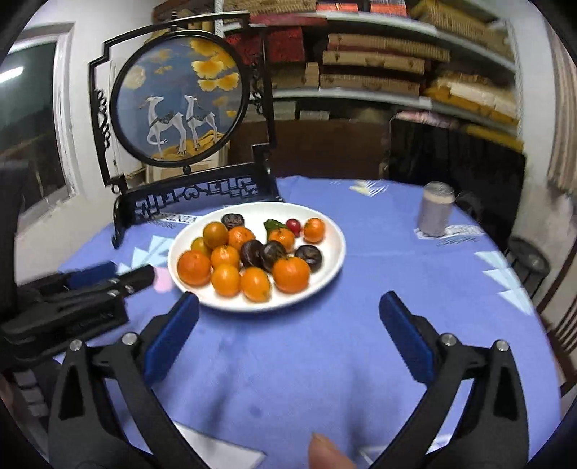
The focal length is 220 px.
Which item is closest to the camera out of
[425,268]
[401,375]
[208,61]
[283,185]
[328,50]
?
[401,375]

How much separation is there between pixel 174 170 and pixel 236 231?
1184mm

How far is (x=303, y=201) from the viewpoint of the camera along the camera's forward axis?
507mm

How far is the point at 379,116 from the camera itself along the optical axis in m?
1.01

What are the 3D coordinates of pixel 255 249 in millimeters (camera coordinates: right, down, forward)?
(-43, 27, 291)

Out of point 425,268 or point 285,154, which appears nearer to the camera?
point 425,268

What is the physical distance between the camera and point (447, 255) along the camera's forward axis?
0.30m

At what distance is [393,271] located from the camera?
0.29m

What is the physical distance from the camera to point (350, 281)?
0.28m

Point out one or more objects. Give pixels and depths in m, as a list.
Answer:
- plate [335,263]: 0.269 m

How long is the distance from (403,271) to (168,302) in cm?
33.1

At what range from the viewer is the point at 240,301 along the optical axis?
0.820 ft

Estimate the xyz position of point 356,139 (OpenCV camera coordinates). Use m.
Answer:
(0.345, -0.454, 1.026)

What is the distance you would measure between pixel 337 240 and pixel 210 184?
1.016ft

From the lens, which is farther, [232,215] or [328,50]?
[328,50]

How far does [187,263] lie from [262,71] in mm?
401

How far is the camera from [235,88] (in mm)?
382

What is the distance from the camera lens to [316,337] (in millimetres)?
213
